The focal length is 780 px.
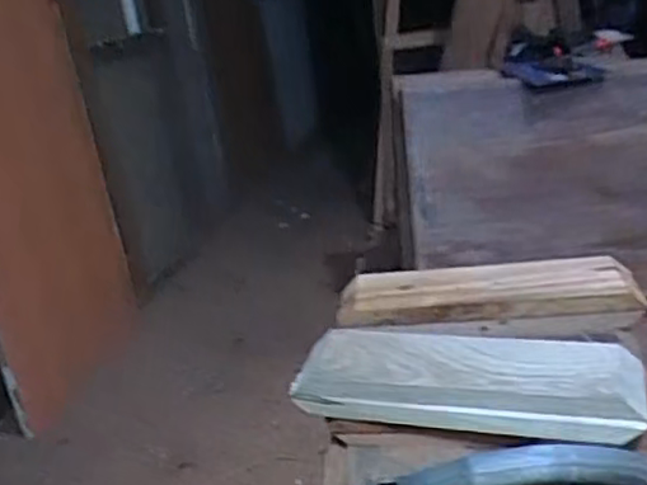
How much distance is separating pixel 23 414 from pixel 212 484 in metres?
0.816

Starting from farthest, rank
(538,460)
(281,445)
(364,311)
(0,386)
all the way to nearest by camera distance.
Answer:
1. (0,386)
2. (281,445)
3. (364,311)
4. (538,460)

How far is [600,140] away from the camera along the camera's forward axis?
2.797 m

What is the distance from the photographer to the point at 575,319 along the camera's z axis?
1009 millimetres

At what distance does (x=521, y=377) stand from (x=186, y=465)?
170.3 centimetres

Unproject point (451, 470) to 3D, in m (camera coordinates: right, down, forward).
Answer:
(0.101, 0.179, 0.616)

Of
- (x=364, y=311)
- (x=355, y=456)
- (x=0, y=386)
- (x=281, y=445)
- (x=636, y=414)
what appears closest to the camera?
(x=636, y=414)

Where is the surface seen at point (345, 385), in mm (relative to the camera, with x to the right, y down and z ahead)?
(26, 169, 927)

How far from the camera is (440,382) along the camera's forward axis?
2.940 ft

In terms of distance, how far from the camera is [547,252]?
2.840 metres

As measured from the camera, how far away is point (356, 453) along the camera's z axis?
962 mm

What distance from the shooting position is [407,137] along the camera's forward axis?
275.5 centimetres

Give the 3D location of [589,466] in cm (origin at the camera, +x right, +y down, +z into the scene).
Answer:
(19.9, 16.8, 58.7)

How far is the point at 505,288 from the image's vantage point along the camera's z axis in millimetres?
1047

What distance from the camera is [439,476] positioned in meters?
0.623

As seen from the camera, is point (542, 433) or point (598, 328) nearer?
point (542, 433)

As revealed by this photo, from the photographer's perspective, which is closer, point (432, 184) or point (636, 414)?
point (636, 414)

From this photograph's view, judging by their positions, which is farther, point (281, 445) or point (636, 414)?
point (281, 445)

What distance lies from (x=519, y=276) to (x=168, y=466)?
63.89 inches

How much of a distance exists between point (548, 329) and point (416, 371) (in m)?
0.206

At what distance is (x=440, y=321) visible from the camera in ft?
3.361

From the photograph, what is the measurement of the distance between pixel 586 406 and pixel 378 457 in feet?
0.837

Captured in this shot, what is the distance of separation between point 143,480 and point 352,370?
1.611m
